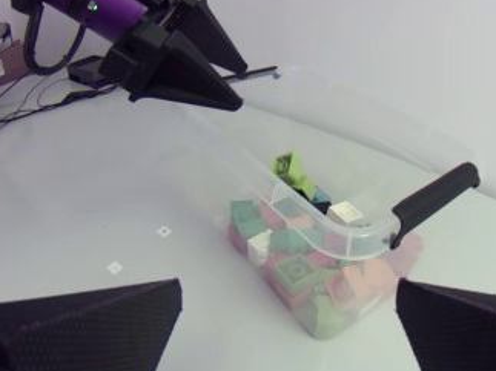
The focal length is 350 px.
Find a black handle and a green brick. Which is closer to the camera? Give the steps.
Black handle: at (418, 207), depth ≈ 21.0 cm
Green brick: at (298, 276), depth ≈ 30.1 cm
Compare the depths: 21.0 < 30.1
Closer to the camera: black handle
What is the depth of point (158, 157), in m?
0.58
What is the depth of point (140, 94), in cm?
21.3
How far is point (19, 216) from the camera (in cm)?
44.1
